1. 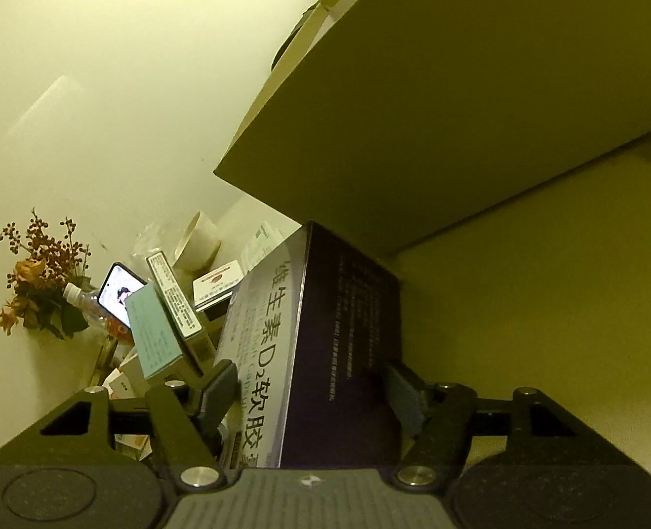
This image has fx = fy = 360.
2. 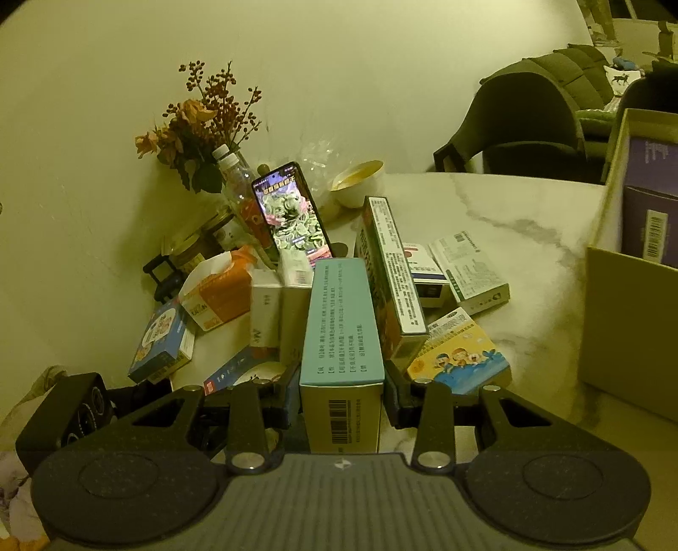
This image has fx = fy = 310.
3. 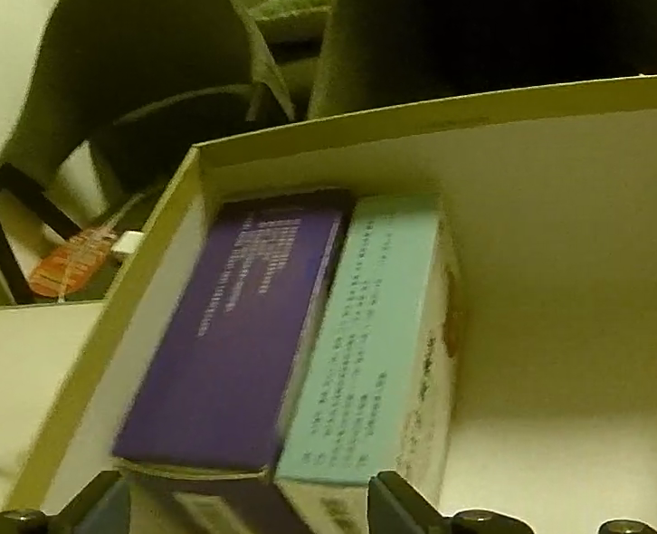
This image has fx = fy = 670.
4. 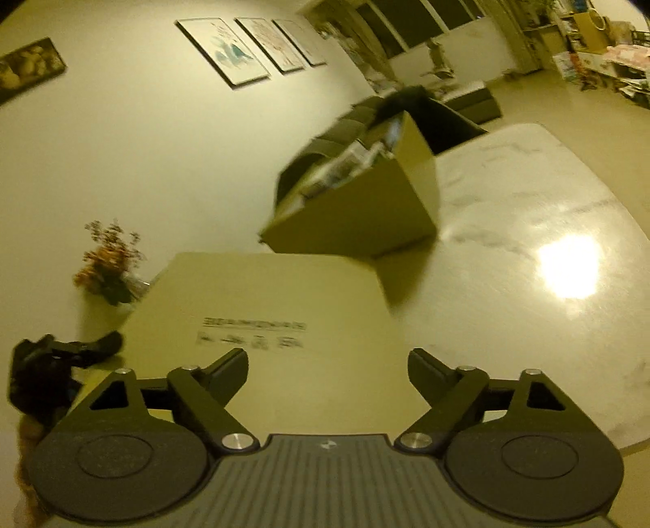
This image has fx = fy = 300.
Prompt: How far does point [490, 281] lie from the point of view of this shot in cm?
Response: approximately 26.7 cm

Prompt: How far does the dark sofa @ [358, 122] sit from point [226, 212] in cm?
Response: approximately 166.7 cm

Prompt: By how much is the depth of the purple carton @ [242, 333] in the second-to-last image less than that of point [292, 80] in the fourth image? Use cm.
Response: 188.9 cm

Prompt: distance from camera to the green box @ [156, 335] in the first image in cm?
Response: approximately 30.3 cm

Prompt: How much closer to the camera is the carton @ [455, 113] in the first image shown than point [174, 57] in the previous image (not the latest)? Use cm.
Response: 92.6 cm

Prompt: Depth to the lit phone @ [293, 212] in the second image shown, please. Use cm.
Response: approximately 42.3 cm

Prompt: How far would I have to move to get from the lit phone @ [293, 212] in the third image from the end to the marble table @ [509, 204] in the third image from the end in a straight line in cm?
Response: approximately 29.8 cm

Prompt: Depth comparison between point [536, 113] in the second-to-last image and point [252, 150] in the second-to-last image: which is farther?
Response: point [252, 150] in the second-to-last image

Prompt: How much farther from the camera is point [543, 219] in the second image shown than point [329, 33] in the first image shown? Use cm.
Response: 20.7 cm

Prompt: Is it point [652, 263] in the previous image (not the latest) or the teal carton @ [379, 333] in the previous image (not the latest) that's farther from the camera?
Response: point [652, 263] in the previous image (not the latest)

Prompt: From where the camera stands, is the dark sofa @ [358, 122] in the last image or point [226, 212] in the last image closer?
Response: point [226, 212] in the last image

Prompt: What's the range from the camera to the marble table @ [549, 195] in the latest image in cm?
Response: approximately 28.2 cm

